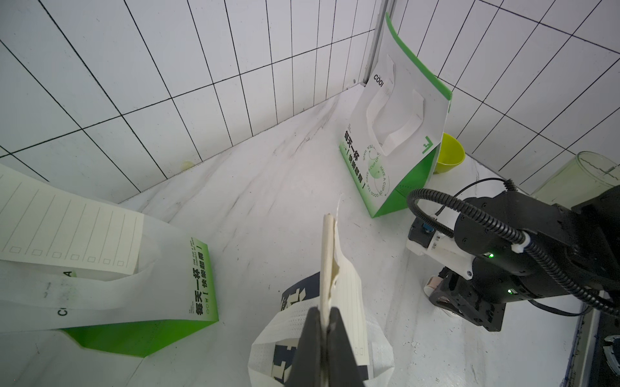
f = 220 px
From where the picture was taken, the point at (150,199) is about sixteen inches away.
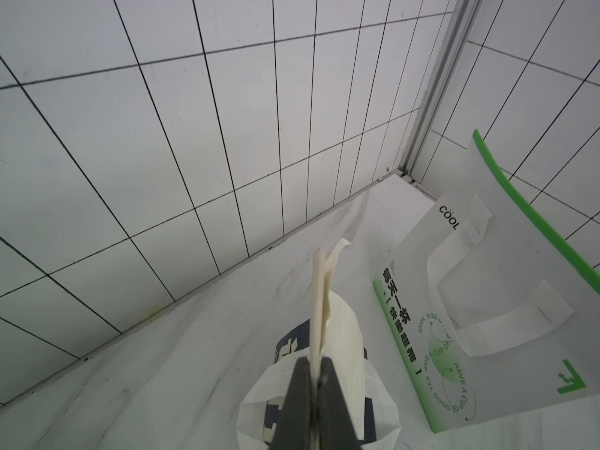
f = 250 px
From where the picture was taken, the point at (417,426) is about twelve inches away.
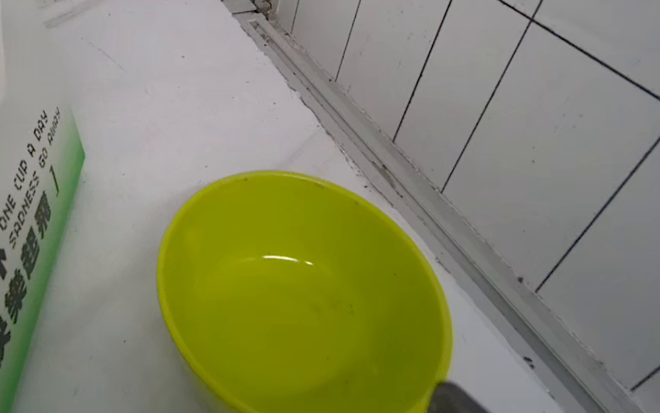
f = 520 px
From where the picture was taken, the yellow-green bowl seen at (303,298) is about ten inches away.
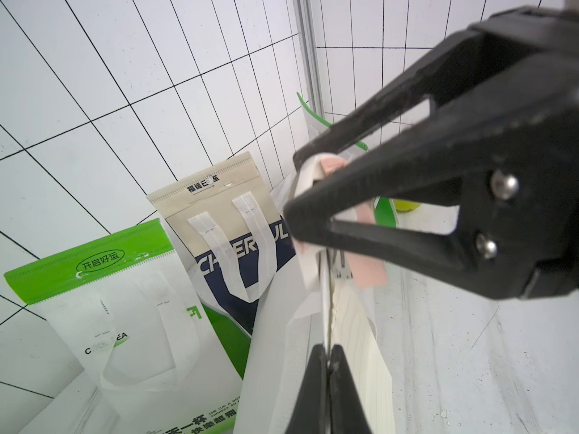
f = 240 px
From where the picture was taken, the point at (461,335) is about thirteen inches away.
